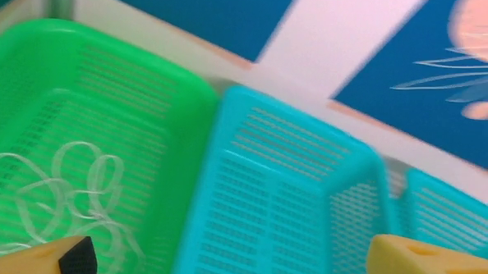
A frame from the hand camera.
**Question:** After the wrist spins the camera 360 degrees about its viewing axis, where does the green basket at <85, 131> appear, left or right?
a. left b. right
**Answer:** a. left

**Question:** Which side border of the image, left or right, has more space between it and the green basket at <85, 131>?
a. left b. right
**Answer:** b. right

